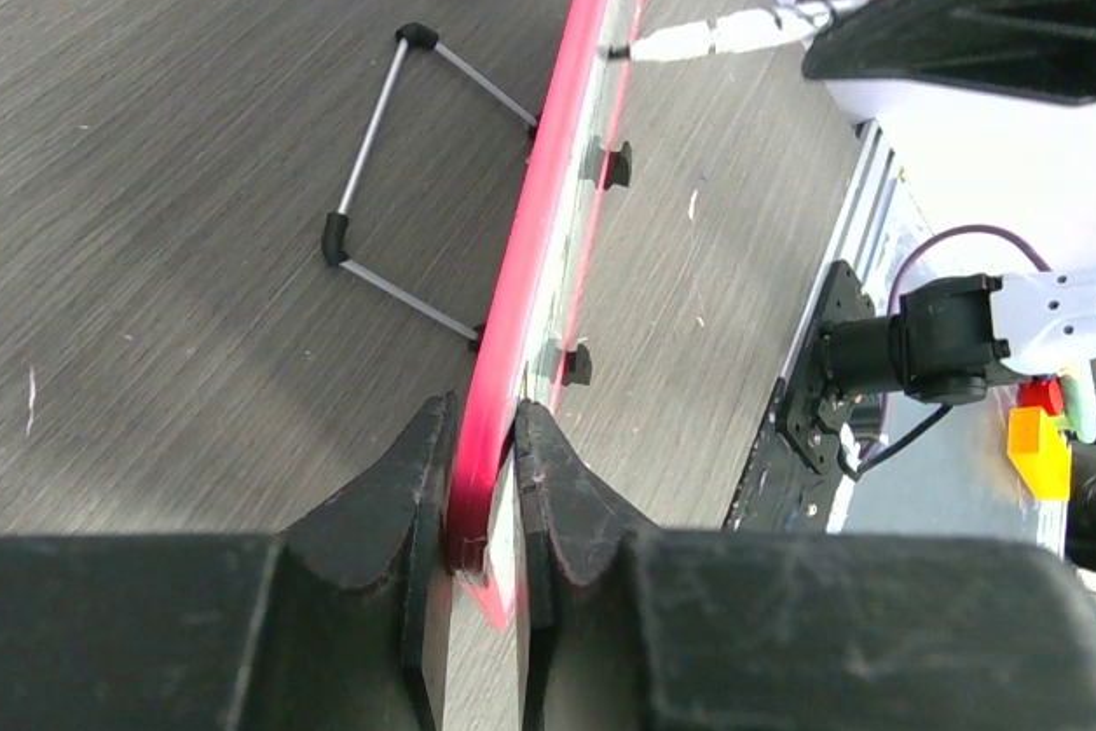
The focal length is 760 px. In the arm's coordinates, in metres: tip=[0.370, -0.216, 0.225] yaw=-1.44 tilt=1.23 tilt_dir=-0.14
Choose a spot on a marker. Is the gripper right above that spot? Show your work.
Marker: at (756, 30)
Going straight down, the gripper lands at: (183, 473)
Error right in the image: about 0.073 m
Error up in the image: about 0.106 m
Image right, in the arm's axes = (cos(yaw), sin(yaw)) = (cos(-1.44), sin(-1.44)) = (0.130, -0.991)
Image up, in the arm's axes = (-sin(yaw), cos(yaw)) = (0.991, 0.130)
Move = error right * image right + error up * image up = 0.073 * (0.130, -0.991) + 0.106 * (0.991, 0.130) = (0.115, -0.059) m
New position = tip + move = (0.370, -0.216) + (0.115, -0.059) = (0.485, -0.275) m
Distance to move = sqrt(0.115^2 + (-0.059)^2) = 0.129 m
Lined up (within 0.02 m)? 0.129 >= 0.02, so no
